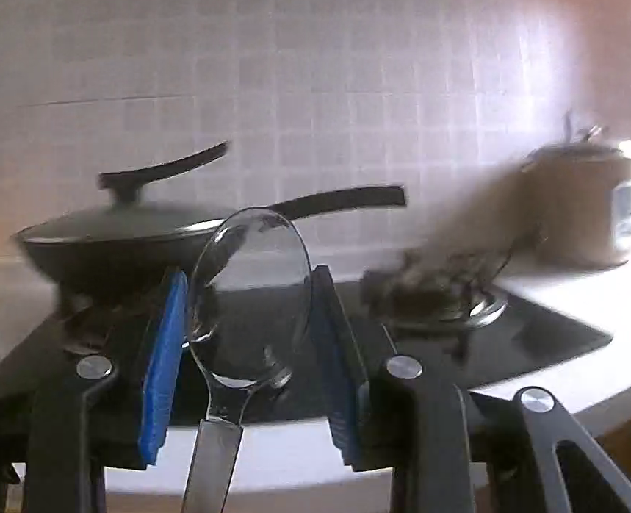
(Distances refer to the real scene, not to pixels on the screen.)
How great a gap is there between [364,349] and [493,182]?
0.953m

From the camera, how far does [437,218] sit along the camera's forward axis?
3.052 ft

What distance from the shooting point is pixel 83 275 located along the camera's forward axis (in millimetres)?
443

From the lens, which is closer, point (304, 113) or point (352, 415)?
point (352, 415)

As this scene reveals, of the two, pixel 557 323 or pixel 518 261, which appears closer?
pixel 557 323

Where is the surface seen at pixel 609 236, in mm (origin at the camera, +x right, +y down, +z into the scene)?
(565, -10, 736)

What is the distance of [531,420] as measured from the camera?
71 millimetres

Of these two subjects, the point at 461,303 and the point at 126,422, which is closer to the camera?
the point at 126,422

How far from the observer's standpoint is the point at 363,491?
31.5cm

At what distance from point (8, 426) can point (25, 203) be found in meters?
0.862

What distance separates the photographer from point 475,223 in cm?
95.3

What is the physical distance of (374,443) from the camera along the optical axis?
0.240 feet

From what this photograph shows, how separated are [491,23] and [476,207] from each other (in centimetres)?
41.8

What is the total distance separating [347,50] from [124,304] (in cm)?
63.1

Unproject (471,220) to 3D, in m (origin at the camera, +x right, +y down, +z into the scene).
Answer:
(0.344, -0.069, 0.949)

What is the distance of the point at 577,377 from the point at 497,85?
712 millimetres

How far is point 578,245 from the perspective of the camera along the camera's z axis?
78.5 cm

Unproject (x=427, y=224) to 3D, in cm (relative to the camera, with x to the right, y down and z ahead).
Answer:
(23.4, -6.1, 92.7)

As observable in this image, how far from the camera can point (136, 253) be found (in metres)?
0.431

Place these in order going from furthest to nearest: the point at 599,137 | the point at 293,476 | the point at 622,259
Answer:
the point at 599,137 > the point at 622,259 > the point at 293,476

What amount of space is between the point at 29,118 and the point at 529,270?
100.4 centimetres

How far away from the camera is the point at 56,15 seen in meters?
0.679

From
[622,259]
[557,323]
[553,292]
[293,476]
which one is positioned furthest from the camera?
[622,259]
